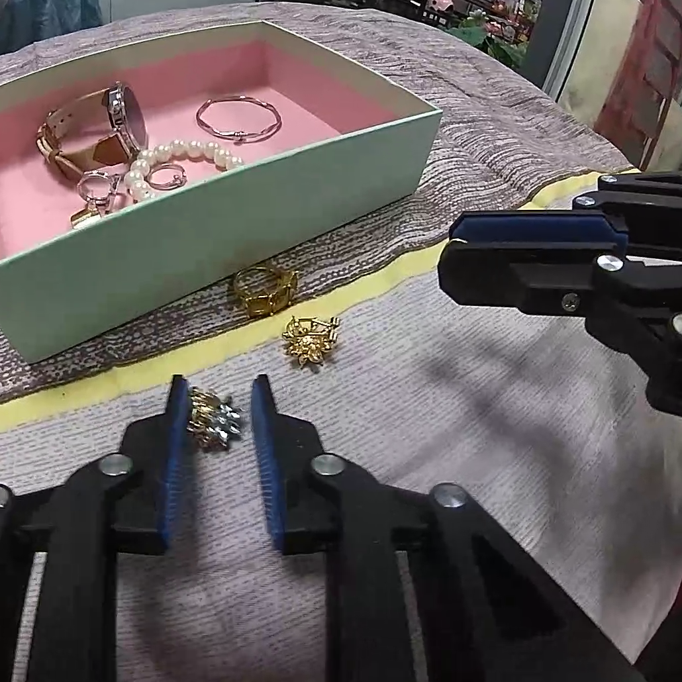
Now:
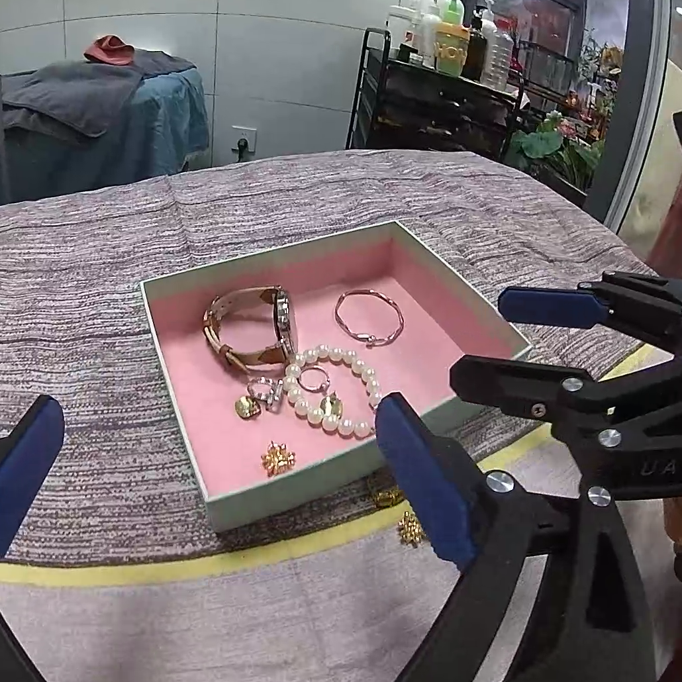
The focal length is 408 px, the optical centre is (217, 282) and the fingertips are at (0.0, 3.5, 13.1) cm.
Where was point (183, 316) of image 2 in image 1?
[19, 138]
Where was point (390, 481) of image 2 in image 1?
[267, 281]
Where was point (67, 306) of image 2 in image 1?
out of view
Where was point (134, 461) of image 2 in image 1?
out of view
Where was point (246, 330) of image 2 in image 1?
[90, 142]
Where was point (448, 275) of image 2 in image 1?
[330, 59]
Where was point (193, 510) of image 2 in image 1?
[4, 339]
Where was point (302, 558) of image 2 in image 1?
[143, 393]
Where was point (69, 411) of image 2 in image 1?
out of view
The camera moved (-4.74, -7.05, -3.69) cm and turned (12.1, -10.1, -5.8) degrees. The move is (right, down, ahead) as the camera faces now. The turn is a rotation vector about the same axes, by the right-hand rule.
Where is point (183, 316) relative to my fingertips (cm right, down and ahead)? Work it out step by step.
Match in image 1: (19, 138)
Lens distortion: too large to triangulate
Estimated depth ≈ 27.5 cm
Right of the camera = (x - centre x) × depth / focal length = (183 - 217) × 27.5 / 408 = -2.3 cm
Down from the camera = (y - centre y) × depth / focal length = (316 - 282) × 27.5 / 408 = 2.3 cm
From the fingertips = (right, down, depth) - fingertips = (-2.3, 2.3, 27.5) - (0.0, 3.5, 13.1) = (-2.3, -1.2, 14.4) cm
Between the fingers? no
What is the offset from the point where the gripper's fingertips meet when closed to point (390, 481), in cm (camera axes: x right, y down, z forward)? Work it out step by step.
Match in image 1: (267, 281)
Lens distortion: too large to triangulate
Estimated depth ≈ 18.5 cm
Right of the camera ≈ 9.2 cm
Down from the camera ≈ 10.7 cm
From the fingertips = (right, down, depth) - fingertips = (9.2, 10.7, 18.5) - (0.0, 3.5, 13.1) = (9.2, 7.2, 5.4) cm
Between the fingers? no
